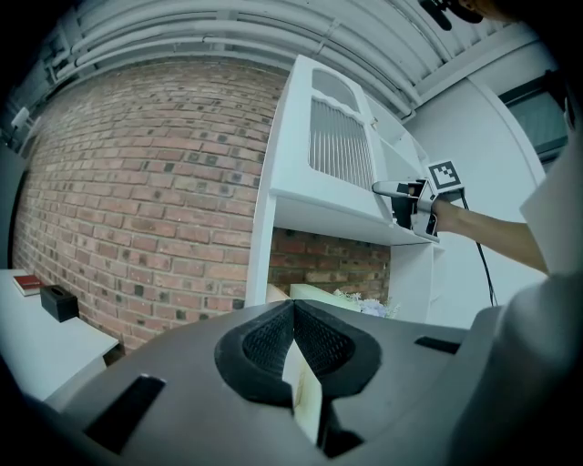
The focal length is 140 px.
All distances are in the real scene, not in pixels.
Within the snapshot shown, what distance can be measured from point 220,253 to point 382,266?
2.775ft

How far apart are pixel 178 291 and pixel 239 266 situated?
0.779 feet

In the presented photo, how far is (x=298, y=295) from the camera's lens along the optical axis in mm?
366

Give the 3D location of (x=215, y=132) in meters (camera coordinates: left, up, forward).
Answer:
(0.339, 0.434, 0.470)

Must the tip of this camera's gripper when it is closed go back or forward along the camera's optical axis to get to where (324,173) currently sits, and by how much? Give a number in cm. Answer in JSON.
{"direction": "forward", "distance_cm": 14.1}

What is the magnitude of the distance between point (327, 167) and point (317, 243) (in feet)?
1.229

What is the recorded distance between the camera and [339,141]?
0.281m

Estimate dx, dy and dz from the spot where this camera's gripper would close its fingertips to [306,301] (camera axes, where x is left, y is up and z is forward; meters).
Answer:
(-0.002, -0.003, -0.006)

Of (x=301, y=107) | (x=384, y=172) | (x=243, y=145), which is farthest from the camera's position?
(x=243, y=145)

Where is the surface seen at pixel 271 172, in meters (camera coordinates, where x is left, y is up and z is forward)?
(0.035, 0.095, 0.207)

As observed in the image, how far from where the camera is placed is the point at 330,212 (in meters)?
0.269

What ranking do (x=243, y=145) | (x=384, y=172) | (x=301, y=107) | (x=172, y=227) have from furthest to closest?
(x=243, y=145), (x=172, y=227), (x=384, y=172), (x=301, y=107)

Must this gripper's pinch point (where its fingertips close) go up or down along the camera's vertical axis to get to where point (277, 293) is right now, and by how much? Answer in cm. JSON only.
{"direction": "down", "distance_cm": 9.2}

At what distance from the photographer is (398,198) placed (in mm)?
253

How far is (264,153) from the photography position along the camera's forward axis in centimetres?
54.3

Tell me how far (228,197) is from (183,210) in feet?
0.553

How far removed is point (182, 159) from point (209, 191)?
0.186 metres

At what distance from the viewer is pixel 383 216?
0.285 metres

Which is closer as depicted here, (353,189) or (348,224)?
(353,189)

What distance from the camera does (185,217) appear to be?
1.332 feet

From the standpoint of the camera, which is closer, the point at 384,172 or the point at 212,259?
the point at 384,172

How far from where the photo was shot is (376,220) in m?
0.287

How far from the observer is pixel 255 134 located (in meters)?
0.537

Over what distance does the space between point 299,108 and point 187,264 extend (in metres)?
0.553

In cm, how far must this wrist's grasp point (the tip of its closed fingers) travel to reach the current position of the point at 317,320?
3.2

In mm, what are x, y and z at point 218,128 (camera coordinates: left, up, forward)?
(333, 458, 476)

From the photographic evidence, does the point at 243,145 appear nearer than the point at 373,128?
No
